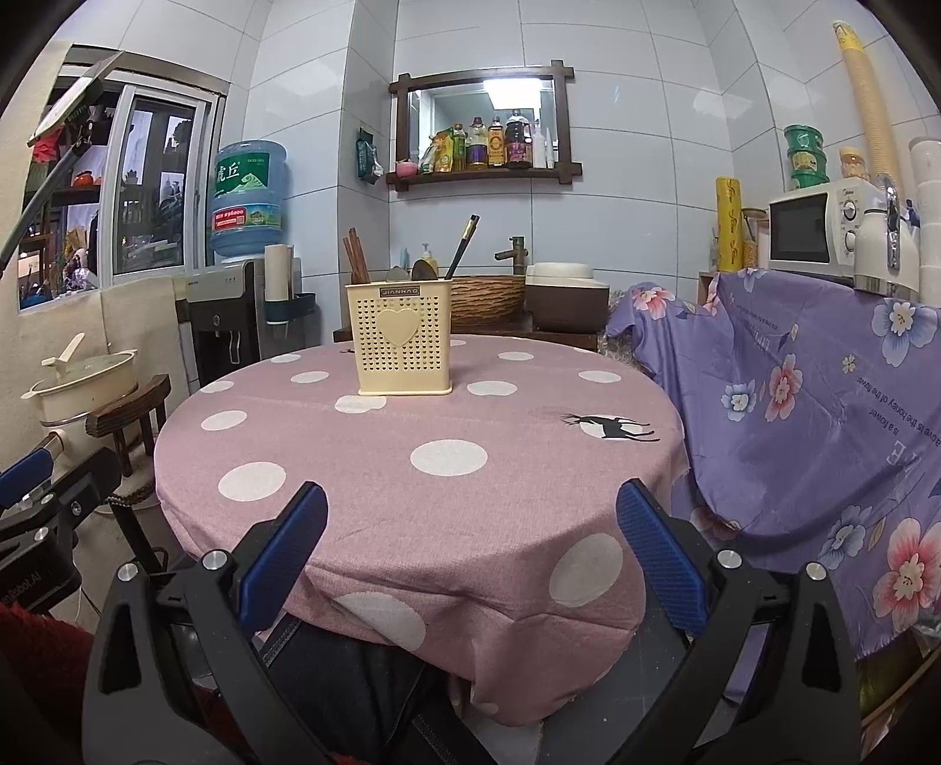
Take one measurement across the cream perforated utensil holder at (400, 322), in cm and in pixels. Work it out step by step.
Actual size ≈ 13.1 cm
Edge pixels: (353, 339), (450, 337)
Apparent size = √((450 − 353)² + (339 − 337)²) = 97 px
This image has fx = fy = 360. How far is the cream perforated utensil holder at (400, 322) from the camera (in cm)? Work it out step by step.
Distance = focal length × actual size / apparent size = 360 × 13.1 / 97 = 48.6 cm
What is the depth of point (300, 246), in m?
1.08
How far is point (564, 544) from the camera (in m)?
0.23
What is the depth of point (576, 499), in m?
0.26
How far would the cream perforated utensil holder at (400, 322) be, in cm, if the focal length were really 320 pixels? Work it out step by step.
Distance = focal length × actual size / apparent size = 320 × 13.1 / 97 = 43.2 cm
